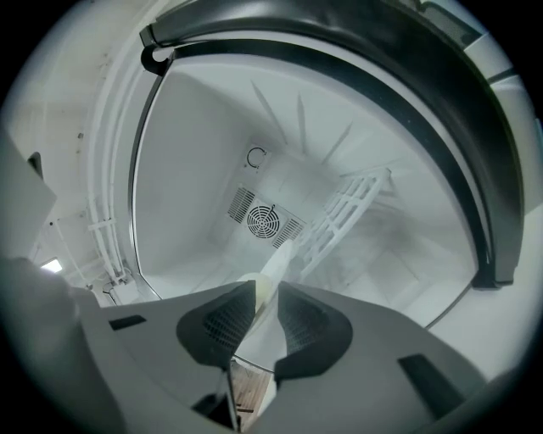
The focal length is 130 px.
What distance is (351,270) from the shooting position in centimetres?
26.1

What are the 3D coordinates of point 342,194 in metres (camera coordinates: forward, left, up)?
(0.162, -0.104, 0.032)

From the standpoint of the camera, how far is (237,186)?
305mm

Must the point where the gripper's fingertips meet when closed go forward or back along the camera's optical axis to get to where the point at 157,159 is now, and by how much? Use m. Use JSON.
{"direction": "forward", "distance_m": 0.022}

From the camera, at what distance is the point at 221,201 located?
0.326 meters

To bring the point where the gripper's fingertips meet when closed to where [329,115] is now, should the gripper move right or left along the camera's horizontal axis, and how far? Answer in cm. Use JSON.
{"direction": "right", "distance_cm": 5.0}

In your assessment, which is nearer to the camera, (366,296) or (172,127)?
(172,127)

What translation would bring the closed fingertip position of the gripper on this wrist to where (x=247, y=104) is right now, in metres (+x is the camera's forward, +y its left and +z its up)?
(0.013, 0.017, 0.185)

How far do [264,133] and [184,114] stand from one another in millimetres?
148

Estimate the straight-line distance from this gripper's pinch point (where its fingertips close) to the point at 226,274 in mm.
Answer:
267

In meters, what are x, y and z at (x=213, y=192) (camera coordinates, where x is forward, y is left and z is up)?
(0.283, 0.126, 0.058)

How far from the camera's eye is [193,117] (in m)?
0.131

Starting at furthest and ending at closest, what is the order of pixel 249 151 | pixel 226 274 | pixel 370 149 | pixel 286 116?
pixel 226 274, pixel 249 151, pixel 286 116, pixel 370 149

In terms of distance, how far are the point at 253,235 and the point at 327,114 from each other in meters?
0.294

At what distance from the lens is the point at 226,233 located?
35.1 cm

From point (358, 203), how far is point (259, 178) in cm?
22.3

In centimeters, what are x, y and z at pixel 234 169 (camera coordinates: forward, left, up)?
(29.1, 7.9, 11.4)

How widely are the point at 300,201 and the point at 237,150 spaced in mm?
179

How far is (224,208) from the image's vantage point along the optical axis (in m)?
0.332

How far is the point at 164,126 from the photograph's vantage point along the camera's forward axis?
10.9cm

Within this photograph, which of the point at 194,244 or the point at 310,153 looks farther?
the point at 194,244

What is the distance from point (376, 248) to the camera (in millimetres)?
227

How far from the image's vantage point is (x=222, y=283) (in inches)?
11.79

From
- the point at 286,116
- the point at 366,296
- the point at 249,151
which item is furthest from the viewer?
the point at 249,151

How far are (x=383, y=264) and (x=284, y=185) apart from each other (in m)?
0.262

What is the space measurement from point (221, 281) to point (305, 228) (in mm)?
250

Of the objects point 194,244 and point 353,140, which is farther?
point 194,244
